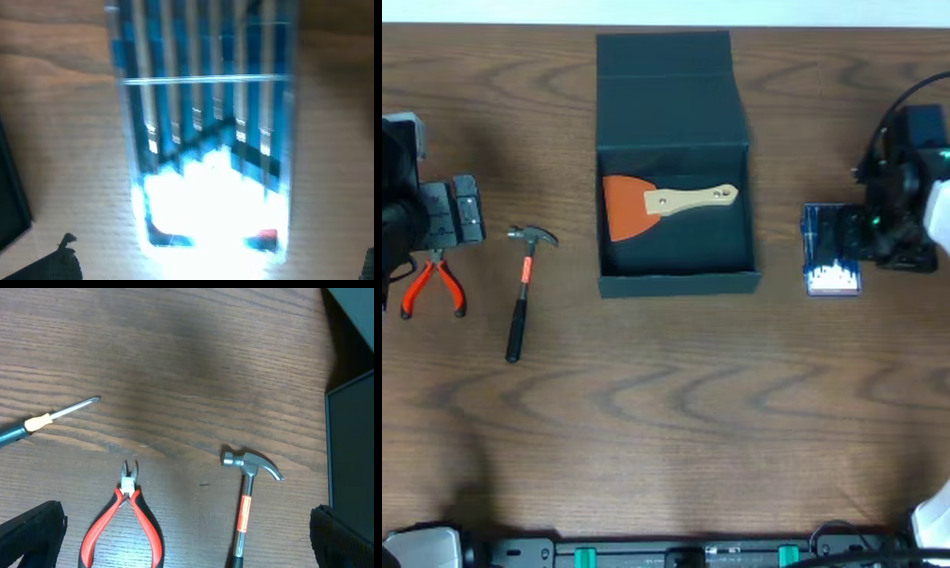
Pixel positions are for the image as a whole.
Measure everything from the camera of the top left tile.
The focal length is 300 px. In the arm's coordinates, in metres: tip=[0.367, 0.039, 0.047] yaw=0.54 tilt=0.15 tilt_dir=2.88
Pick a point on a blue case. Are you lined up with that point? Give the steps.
Blue case: at (203, 138)
Where the gripper would land: (231, 196)
Offset right in the picture ≈ -0.013 m
Offset up in the picture ≈ 0.030 m
Picture right, in the arm's axes = (cos(yaw), sin(yaw)) = (cos(0.54), sin(0.54)) = (0.858, 0.514)
Picture up, in the arm's axes = (-sin(yaw), cos(yaw)) = (-0.514, 0.858)
Move = offset right × picture right + offset up × picture up = -0.013 × (0.858, 0.514) + 0.030 × (-0.514, 0.858) = (-0.027, 0.019) m
Target = tip + move = (0.367, 0.039) + (-0.027, 0.019) = (0.340, 0.058) m
Distance to move = √((-0.027)² + 0.019²) = 0.033 m
Lined up (within 0.02 m)? 0.033 ≥ 0.02, so no
